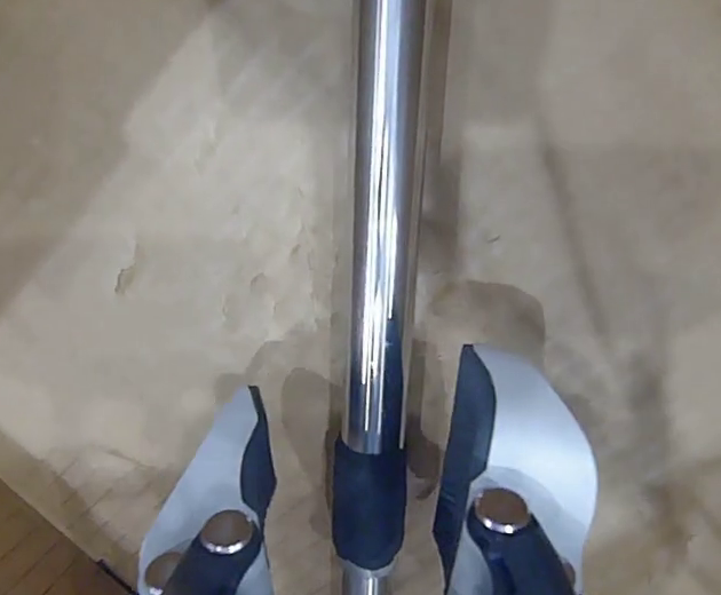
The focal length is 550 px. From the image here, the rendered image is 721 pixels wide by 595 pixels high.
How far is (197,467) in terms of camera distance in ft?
0.331

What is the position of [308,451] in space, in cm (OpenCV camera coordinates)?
(-1.5, 4.4, 15.1)

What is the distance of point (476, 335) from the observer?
0.137 meters

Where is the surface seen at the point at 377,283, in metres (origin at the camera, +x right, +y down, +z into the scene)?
(0.003, -0.002, 0.116)

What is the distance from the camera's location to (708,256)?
124 mm

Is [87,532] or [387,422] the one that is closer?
[387,422]

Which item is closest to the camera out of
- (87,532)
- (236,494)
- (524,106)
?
(236,494)

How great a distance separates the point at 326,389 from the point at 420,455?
3.2 cm

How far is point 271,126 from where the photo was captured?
0.133 m

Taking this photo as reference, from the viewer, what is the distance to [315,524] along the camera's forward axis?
157 mm

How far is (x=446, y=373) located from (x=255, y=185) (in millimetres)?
66

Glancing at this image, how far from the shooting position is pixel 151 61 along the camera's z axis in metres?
0.134

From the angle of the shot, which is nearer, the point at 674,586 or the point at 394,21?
the point at 394,21

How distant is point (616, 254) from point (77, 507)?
169 mm

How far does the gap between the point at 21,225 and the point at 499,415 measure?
131 mm

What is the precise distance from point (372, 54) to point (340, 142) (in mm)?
26

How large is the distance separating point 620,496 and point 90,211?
0.158 meters

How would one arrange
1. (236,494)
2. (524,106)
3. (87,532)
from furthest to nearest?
(87,532) > (524,106) > (236,494)

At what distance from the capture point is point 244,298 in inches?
5.68

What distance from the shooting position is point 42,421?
16.1 centimetres

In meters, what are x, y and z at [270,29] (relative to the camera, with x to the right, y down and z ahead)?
(-0.020, -0.058, 0.128)

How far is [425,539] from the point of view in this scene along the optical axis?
154mm
